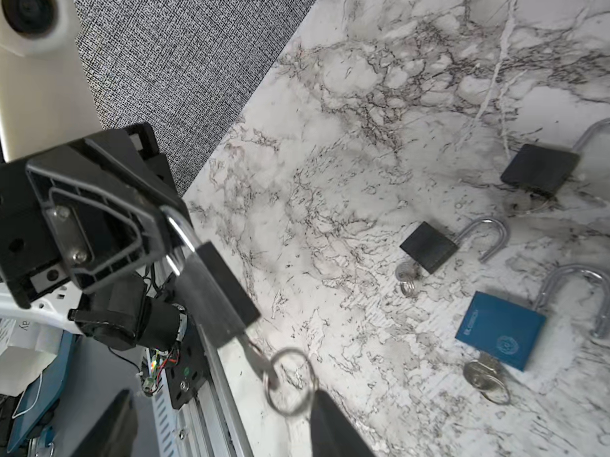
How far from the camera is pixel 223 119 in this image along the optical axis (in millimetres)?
686

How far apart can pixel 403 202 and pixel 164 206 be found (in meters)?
0.265

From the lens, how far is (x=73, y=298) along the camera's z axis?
1.148 feet

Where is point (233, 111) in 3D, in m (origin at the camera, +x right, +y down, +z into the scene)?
(-0.155, -0.233, 0.689)

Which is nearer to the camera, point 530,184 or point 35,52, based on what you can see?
point 35,52

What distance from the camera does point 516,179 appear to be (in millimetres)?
281

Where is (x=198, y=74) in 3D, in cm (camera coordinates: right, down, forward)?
(-21.0, -28.5, 62.1)

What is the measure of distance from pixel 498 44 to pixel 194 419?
0.478m

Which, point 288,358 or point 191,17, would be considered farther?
point 191,17

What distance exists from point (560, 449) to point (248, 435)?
0.237 m

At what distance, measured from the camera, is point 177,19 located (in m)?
0.561

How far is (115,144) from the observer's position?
0.139 m

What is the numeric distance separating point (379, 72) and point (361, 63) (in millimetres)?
38

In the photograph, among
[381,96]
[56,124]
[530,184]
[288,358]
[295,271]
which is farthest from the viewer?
[381,96]

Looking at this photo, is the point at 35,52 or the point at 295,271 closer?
the point at 35,52

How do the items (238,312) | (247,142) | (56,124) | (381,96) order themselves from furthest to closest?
(247,142) > (381,96) > (56,124) > (238,312)

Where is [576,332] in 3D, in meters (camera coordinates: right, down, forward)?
(0.151, 0.056, 0.240)

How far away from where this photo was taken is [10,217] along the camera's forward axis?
0.124 metres

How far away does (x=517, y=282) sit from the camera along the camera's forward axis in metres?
0.267

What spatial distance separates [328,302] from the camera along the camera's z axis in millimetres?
345

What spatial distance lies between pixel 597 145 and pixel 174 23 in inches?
23.33

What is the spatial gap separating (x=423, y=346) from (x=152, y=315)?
317mm

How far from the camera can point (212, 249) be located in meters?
0.106
